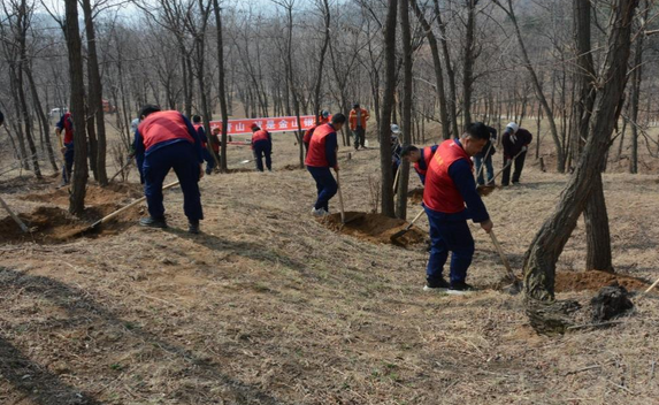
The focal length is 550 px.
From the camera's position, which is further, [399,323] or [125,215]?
[125,215]

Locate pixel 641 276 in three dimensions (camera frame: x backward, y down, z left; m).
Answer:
(-6.82, 0.96, -4.02)

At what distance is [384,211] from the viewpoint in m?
9.34

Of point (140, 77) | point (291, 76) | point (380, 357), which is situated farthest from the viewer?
point (140, 77)

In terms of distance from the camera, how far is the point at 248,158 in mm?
26393

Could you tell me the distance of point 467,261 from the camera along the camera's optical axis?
18.6 feet

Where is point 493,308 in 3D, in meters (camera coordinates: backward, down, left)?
(-4.81, 0.95, -1.47)

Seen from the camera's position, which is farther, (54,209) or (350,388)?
(54,209)

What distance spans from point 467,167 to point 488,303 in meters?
1.31

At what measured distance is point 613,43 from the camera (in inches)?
180

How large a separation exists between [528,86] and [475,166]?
16.0 metres

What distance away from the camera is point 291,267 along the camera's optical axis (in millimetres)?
5907

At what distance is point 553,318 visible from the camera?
4.16 m

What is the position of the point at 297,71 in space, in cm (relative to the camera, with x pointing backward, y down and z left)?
(-3465, -825, 201)

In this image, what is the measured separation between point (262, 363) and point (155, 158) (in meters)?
3.18

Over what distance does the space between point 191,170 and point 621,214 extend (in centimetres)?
763

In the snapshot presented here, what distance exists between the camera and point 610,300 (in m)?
4.04

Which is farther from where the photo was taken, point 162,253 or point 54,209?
point 54,209

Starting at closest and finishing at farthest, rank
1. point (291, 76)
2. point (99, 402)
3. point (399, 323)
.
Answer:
point (99, 402) < point (399, 323) < point (291, 76)

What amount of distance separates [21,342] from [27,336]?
0.23 ft

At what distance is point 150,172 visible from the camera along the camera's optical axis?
6.01 m

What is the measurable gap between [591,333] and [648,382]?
675 mm

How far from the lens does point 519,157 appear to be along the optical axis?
13093 millimetres
